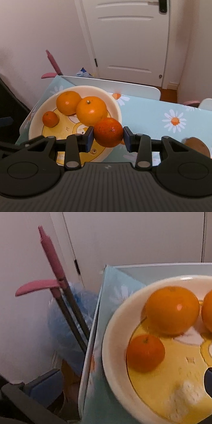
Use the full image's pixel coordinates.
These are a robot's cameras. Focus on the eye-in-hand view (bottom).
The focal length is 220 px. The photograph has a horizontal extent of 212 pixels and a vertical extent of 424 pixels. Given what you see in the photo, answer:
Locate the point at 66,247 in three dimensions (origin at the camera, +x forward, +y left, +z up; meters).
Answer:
(1.235, 0.237, 0.412)

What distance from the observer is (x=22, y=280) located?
88.4cm

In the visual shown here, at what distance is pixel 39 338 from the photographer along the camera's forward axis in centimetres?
100.2

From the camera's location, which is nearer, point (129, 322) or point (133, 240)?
point (129, 322)

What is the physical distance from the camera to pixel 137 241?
1163 millimetres

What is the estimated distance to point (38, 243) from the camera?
3.262 feet

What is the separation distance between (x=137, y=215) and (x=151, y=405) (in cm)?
106.4

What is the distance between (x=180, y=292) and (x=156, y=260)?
1.09 meters

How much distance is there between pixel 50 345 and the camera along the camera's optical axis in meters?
1.10

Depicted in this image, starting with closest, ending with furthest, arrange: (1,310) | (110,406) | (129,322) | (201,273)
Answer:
(110,406) → (129,322) → (201,273) → (1,310)

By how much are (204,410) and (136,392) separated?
6.7cm

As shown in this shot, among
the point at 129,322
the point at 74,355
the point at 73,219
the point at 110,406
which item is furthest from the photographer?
the point at 73,219

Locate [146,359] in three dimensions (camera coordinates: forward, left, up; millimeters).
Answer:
(197, -37, -38)

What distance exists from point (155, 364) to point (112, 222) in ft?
3.46

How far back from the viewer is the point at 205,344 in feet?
0.72

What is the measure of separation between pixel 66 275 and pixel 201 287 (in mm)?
1184

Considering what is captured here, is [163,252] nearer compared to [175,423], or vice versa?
[175,423]

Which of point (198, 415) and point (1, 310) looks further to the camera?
point (1, 310)

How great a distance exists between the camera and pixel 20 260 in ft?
2.82

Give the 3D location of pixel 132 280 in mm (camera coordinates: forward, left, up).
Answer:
(289, -34, 50)

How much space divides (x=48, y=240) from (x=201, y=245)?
101.1cm

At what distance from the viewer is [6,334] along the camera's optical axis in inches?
30.05

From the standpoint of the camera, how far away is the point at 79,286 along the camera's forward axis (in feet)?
2.89
